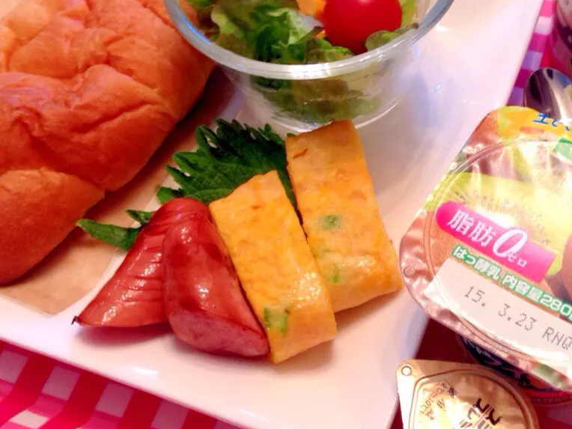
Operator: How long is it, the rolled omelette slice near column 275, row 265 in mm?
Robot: It's 59 millimeters long.
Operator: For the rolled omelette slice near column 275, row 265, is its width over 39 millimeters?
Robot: no
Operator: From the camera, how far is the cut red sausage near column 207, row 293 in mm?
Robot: Close to 347 millimeters.
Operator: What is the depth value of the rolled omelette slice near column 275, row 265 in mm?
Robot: That's 357 millimeters.
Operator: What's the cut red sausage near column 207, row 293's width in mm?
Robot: Looks like 25 millimeters.
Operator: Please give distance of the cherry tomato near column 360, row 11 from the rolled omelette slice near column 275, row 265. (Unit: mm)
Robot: It comes to 98 millimeters.
